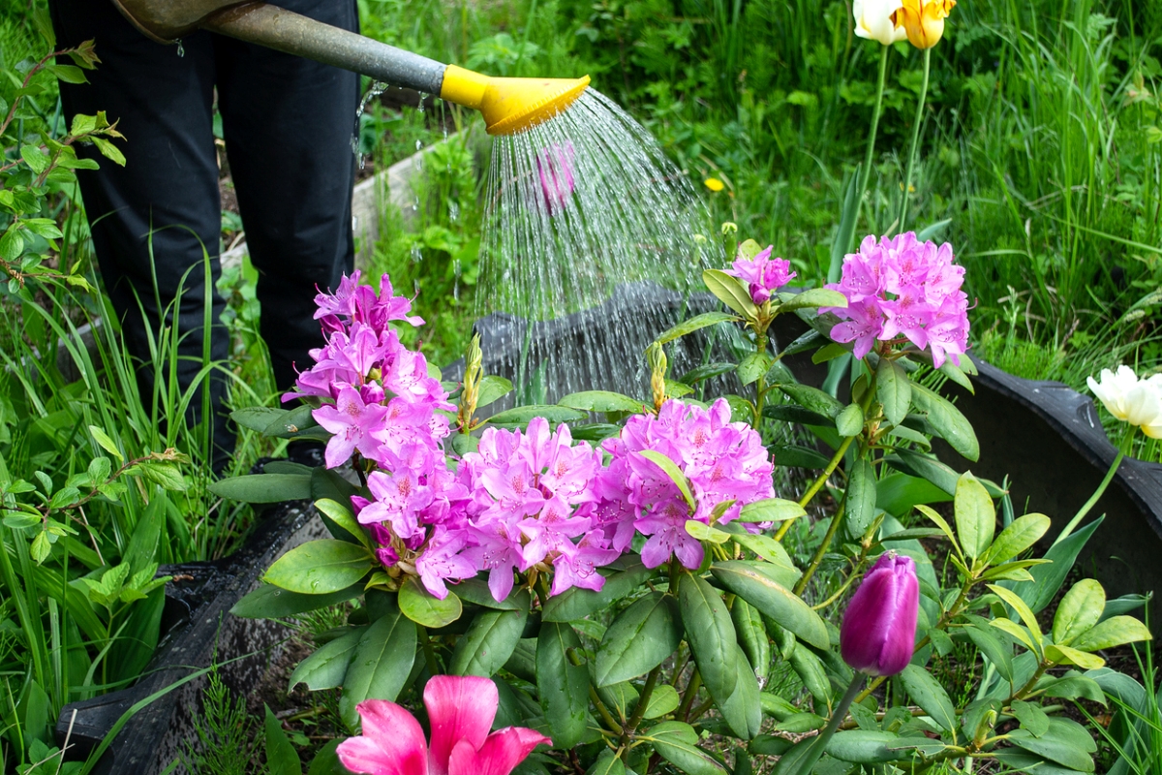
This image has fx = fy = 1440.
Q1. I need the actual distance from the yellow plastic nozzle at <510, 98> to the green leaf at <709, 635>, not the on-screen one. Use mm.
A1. 654 mm.

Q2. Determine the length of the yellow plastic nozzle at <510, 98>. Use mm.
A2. 142 mm.

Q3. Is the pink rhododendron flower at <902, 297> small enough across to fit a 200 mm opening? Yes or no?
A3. Yes.

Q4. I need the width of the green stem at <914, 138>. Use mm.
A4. 8 mm.

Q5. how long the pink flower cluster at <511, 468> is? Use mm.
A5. 328 mm.

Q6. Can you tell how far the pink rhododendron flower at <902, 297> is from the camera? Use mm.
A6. 1176 mm.

